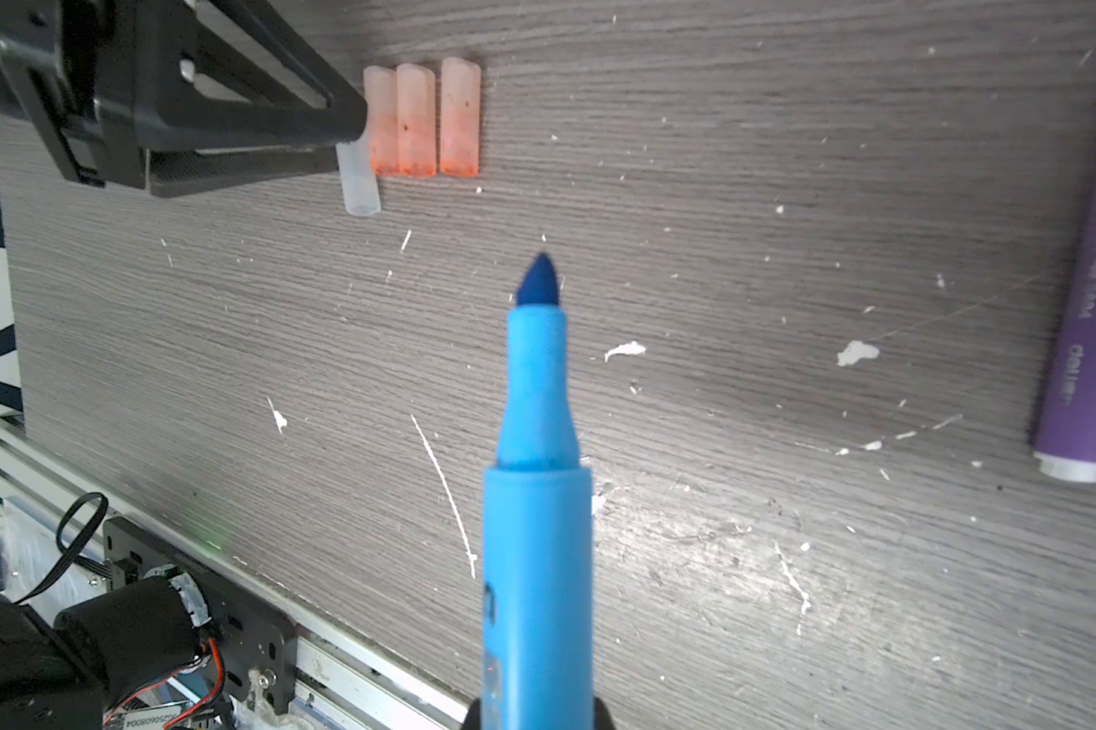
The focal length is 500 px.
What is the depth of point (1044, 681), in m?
0.15
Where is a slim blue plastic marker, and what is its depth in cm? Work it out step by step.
Pixel: (534, 485)
Endpoints: (483, 566), (591, 566)
Size in pixels = 591 - 483 = 108 px
Physical size: about 1.4 cm
Depth = focal length * physical size / size in pixels = 500 * 1.4 / 108 = 6.5 cm
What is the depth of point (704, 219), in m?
0.17
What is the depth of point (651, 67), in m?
0.17
